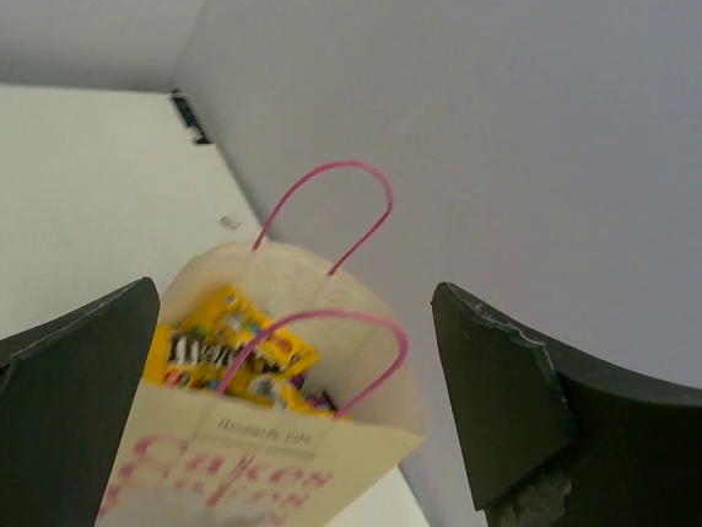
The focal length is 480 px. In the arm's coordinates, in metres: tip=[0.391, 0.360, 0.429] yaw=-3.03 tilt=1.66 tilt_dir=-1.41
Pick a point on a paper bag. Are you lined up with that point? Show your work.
Paper bag: at (206, 458)
Where the gripper would land if lowered straight down: below the image
Error right in the image ≈ 0.049 m
Error up in the image ≈ 0.020 m
Image right, in the arm's axes = (cos(yaw), sin(yaw)) = (cos(-3.03), sin(-3.03)) = (-0.994, -0.111)
Image up, in the arm's axes = (-sin(yaw), cos(yaw)) = (0.111, -0.994)
Move = error right × image right + error up × image up = 0.049 × (-0.994, -0.111) + 0.020 × (0.111, -0.994) = (-0.046, -0.025) m
Target = tip + move = (0.391, 0.360) + (-0.046, -0.025) = (0.345, 0.335) m
Distance to move = √((-0.046)² + (-0.025)²) = 0.052 m
Lined up (within 0.02 m)? 0.052 ≥ 0.02, so no
